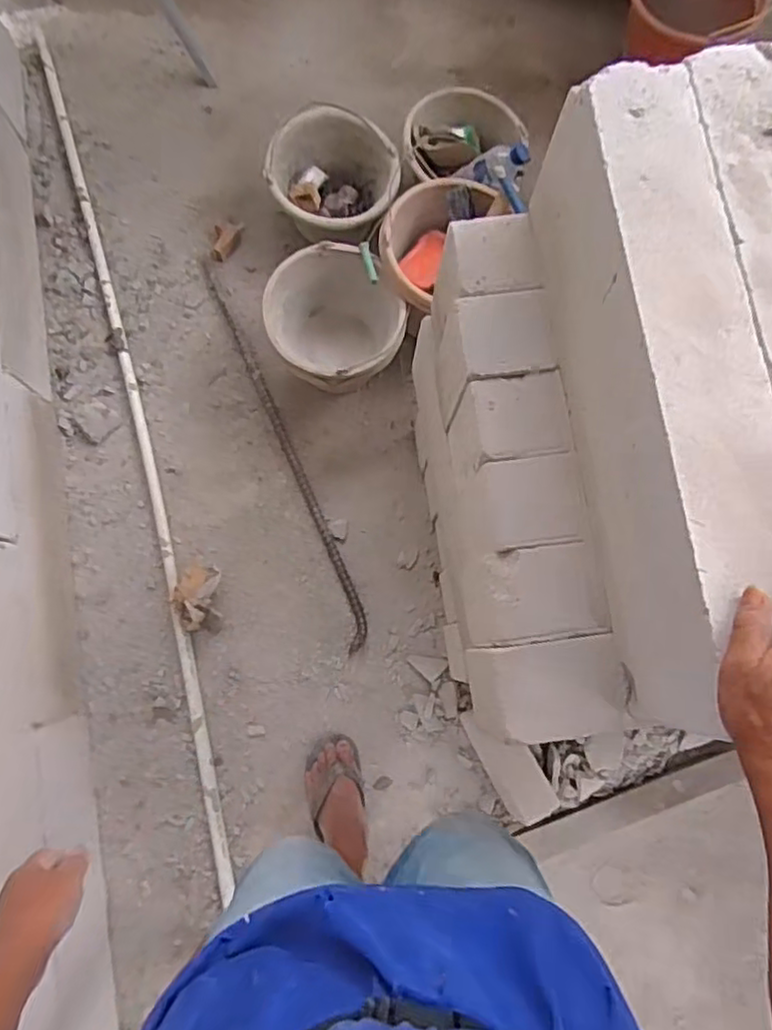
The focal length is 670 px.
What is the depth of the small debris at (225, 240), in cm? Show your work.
Edges: (224, 223), (224, 261)
Physical span: about 7.9 cm
Span in the image = 261 - 223 = 38 px
Depth = focal length * physical span / span in the image = 670 * 7.9 / 38 = 139.3 cm
